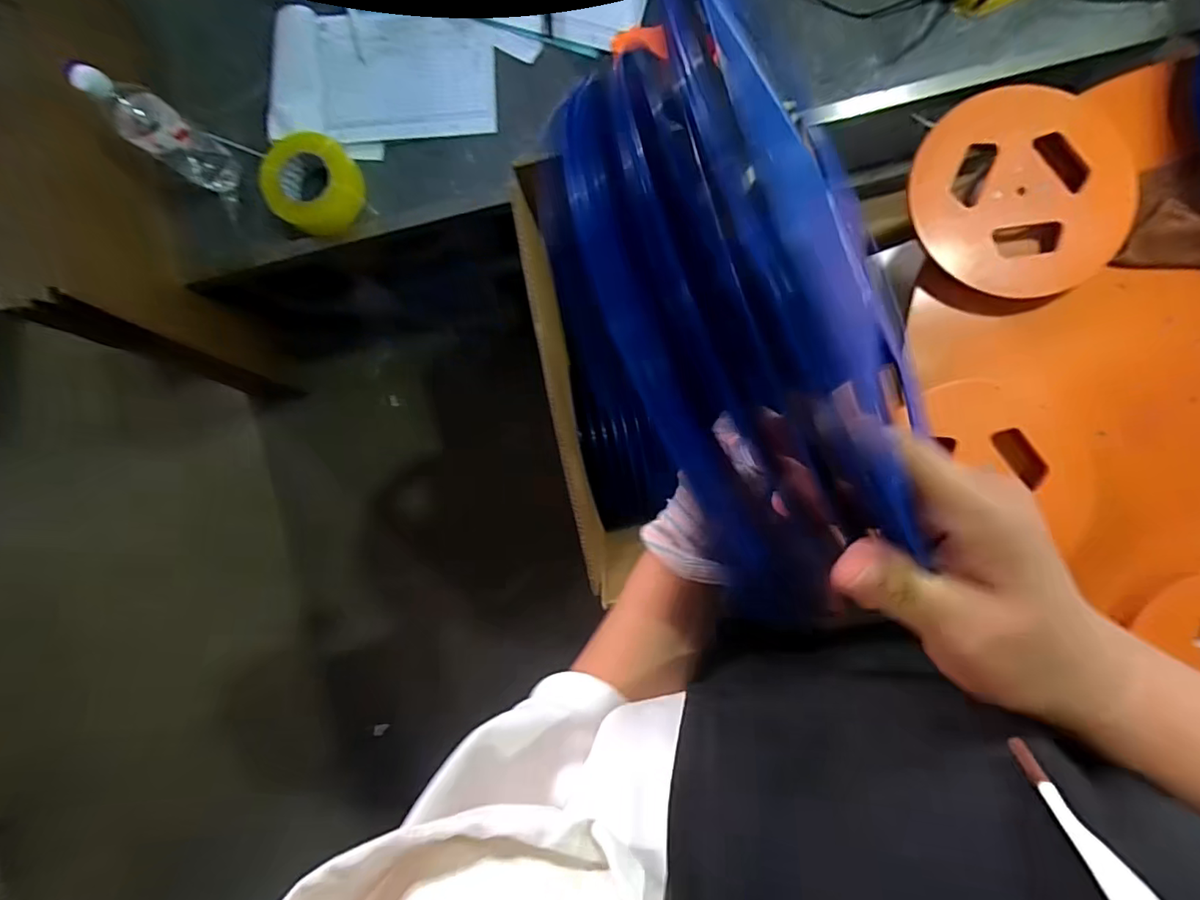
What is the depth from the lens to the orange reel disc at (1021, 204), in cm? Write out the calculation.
Edge pixels: (907, 191), (1139, 191)
True size across the view: about 30.3 cm
Size in pixels = 1139 - 907 = 232 px
Focal length: about 540 px
Depth = focal length * true size / size in pixels = 540 * 30.3 / 232 = 70.5 cm
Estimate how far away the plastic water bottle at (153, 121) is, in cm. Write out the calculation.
Edge pixels: (65, 69), (240, 186)
True size across the view: about 29.6 cm
Size in pixels = sqrt((240 - 65)^2 + (186 - 69)^2) = 211 px
Depth = focal length * true size / size in pixels = 540 * 29.6 / 211 = 75.8 cm
